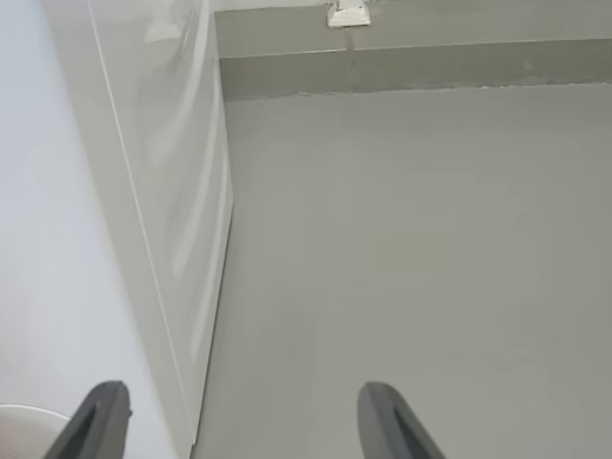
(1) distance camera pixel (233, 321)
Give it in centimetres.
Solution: 63.4
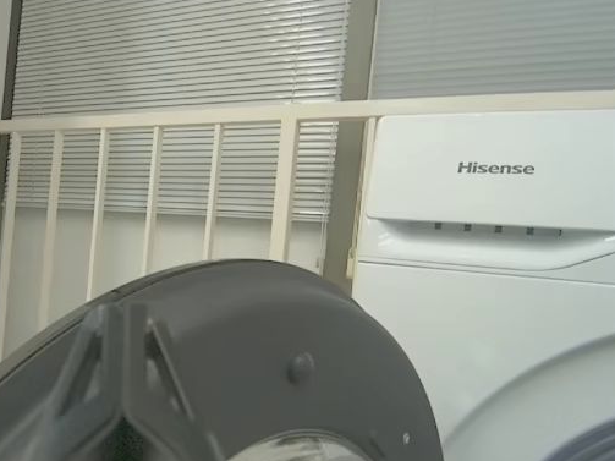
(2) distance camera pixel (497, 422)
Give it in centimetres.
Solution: 53.7
